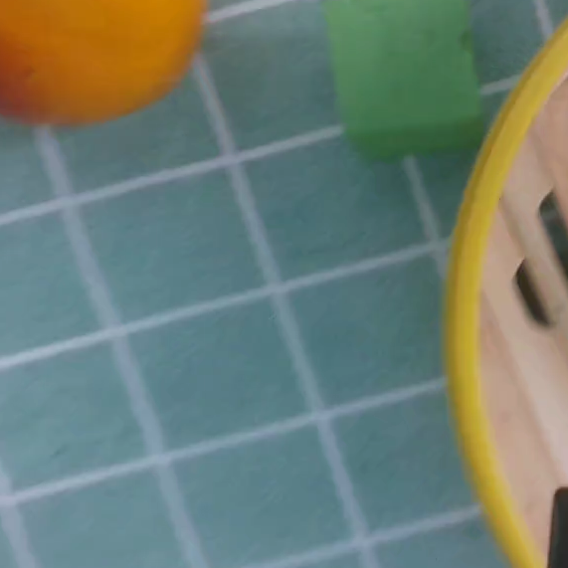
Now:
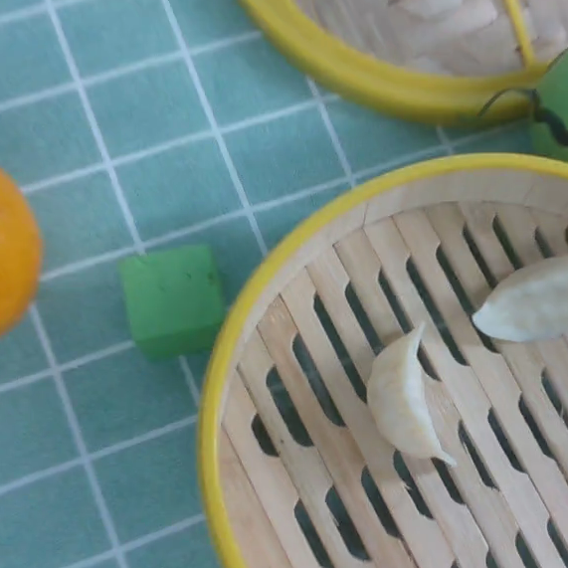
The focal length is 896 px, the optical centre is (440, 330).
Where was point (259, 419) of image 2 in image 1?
[525, 270]
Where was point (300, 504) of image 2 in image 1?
out of view
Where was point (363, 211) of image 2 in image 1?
out of view
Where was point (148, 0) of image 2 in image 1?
out of view
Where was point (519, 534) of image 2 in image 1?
out of view
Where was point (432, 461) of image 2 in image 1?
out of view
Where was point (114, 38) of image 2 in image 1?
out of view
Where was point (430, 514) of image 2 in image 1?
out of view
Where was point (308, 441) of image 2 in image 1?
out of view
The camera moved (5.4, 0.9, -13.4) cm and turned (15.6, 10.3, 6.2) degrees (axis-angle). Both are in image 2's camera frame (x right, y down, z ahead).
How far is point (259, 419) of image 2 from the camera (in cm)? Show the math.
Same point in image 1: (525, 270)
Lens distortion: small
With the camera's turn undone = (525, 270) rotated by (-15.6, -10.3, -6.2) degrees = (369, 517)
Shift in x = 369 - 259 = 110 px
Pixels from centre = 369 - 440 = -71 px
Depth = (focal length * move right - pixels from centre * move ahead) / shift = (896 * 5.4 - (-71) * (-13.4)) / 110 = (4838.4 - 951.4) / 110 = 3887 / 110 = 35.3 cm
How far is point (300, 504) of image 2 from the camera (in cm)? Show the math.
Same point in image 1: out of view, so can't triangulate
Depth: about 35.0 cm
